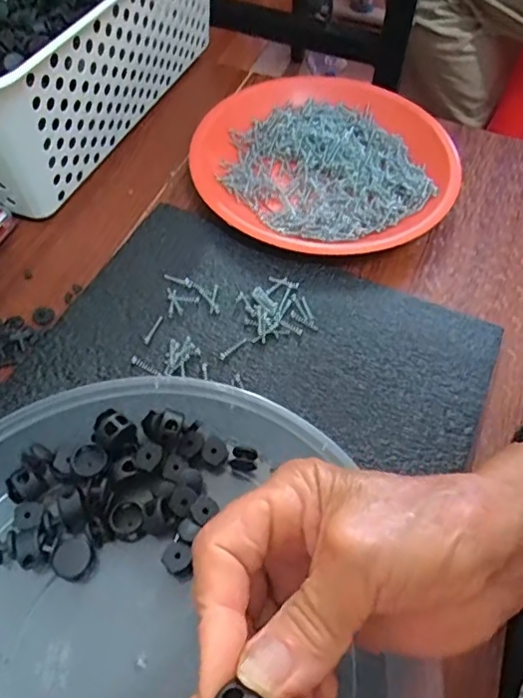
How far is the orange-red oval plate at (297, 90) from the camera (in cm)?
41.4
